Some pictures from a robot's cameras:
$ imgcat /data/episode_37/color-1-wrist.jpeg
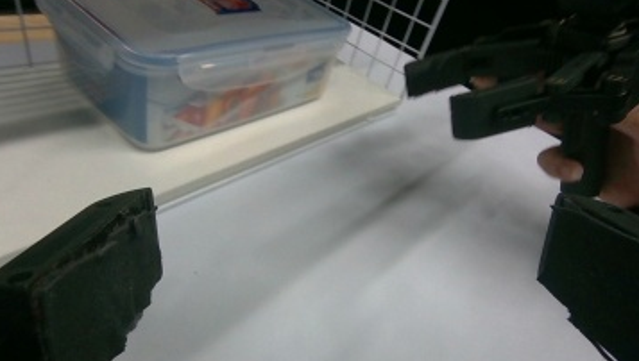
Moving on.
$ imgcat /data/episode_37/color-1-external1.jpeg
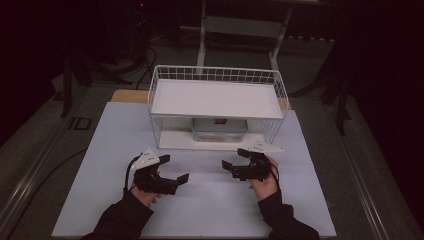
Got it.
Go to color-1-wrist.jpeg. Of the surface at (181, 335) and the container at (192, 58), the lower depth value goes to the surface at (181, 335).
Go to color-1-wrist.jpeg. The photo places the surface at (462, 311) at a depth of 9.2 inches.
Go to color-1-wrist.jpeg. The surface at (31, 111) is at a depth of 9.5 inches.
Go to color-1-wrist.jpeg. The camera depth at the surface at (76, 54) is 9.6 inches.
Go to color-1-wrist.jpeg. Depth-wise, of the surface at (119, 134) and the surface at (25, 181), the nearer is the surface at (25, 181).
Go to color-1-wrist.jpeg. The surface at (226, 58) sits 9.1 inches from the camera.
